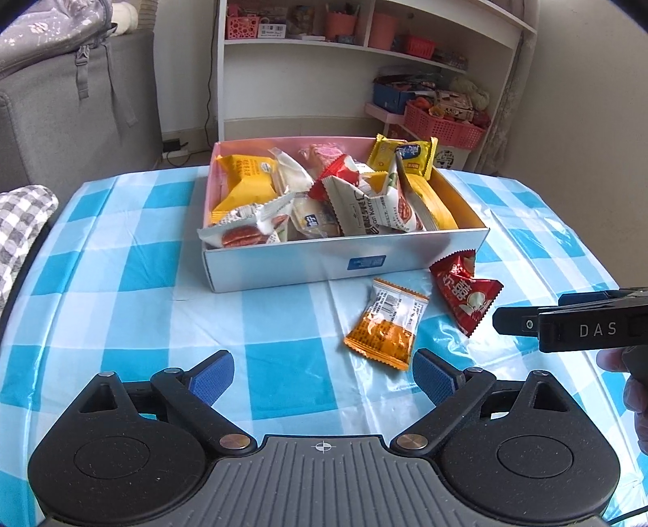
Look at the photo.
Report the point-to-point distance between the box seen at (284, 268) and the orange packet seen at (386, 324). 8.8 cm
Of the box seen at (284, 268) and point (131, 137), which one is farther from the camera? Point (131, 137)
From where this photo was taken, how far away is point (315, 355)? 20.8 cm
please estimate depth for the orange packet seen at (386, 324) 22.0 cm
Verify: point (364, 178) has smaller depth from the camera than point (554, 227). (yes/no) Yes
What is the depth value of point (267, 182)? 26.6 cm
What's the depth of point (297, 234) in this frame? 23.8 cm
